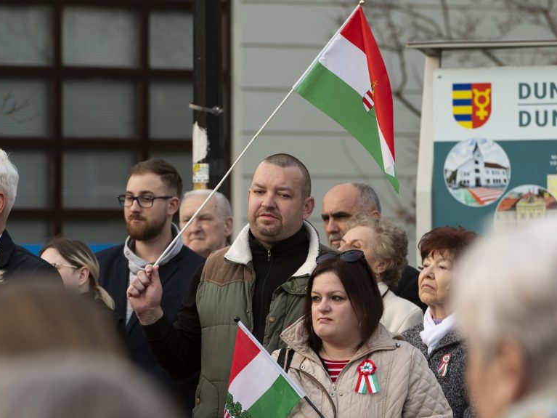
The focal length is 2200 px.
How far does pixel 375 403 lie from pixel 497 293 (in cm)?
542

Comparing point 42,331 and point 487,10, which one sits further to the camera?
point 487,10

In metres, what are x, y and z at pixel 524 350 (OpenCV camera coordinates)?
(0.43, 0.25, 3.86)

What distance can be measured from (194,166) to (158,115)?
32.3 feet

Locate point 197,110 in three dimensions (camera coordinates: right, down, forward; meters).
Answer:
(-0.55, -0.67, 14.92)

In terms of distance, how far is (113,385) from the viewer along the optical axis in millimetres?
3148

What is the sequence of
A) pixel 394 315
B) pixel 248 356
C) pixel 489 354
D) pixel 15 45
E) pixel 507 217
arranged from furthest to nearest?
pixel 15 45
pixel 507 217
pixel 394 315
pixel 248 356
pixel 489 354

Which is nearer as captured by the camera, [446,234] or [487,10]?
[446,234]

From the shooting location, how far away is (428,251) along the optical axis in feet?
36.8

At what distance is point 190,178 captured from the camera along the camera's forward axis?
24.6 metres

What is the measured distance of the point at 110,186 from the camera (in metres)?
24.7

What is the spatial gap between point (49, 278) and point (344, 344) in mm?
1327

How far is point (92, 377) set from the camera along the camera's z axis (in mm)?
3152

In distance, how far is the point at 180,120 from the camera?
81.8 feet

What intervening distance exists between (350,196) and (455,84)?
1.22 metres

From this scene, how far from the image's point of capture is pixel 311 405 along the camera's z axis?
30.5 ft

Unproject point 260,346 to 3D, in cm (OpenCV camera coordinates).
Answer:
(-8, 61, 970)

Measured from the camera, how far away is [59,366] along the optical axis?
3.17 m

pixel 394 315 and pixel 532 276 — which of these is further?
pixel 394 315

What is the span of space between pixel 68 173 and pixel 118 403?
71.0 ft

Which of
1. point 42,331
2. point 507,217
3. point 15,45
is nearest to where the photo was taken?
point 42,331

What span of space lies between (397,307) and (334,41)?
5.06 ft

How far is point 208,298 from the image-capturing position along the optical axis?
1085 centimetres
